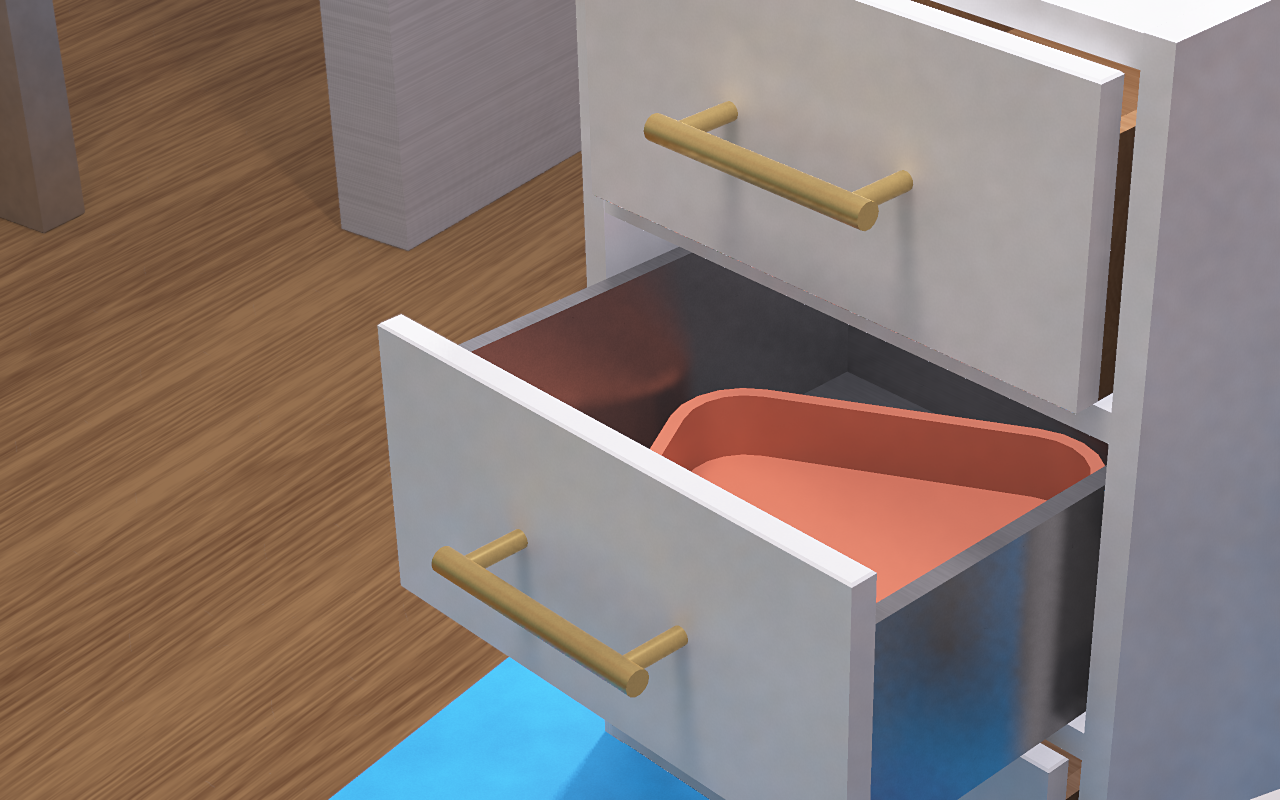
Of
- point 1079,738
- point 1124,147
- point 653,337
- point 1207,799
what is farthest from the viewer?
point 653,337

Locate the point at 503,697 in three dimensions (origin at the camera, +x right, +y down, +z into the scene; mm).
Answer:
(-67, 146, 1196)

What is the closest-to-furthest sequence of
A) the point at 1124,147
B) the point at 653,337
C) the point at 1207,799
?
the point at 1124,147, the point at 1207,799, the point at 653,337

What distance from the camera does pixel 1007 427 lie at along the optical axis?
1039mm

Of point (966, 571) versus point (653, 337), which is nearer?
point (966, 571)

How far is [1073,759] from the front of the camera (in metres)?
1.12

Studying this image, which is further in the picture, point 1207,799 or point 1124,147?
point 1207,799

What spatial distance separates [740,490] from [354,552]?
145.1cm

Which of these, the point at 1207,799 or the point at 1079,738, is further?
the point at 1207,799

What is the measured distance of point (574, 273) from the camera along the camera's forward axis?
298.3cm

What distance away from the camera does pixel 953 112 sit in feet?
2.73

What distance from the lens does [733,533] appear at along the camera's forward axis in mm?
823

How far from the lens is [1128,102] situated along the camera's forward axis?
42.01 inches

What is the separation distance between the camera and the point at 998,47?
2.649ft

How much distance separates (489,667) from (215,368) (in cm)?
67.9

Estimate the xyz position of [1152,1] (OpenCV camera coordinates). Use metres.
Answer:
(0.168, -0.130, 0.798)

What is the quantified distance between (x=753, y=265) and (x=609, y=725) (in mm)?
311

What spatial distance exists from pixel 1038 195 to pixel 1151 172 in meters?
0.04

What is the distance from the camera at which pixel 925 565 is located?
100.5 centimetres

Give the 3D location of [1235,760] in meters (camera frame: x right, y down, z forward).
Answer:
(0.241, 0.146, 0.985)

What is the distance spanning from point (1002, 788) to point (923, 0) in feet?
1.18

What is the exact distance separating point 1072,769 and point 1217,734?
15.5cm

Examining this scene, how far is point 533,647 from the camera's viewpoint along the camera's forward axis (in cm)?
94.8
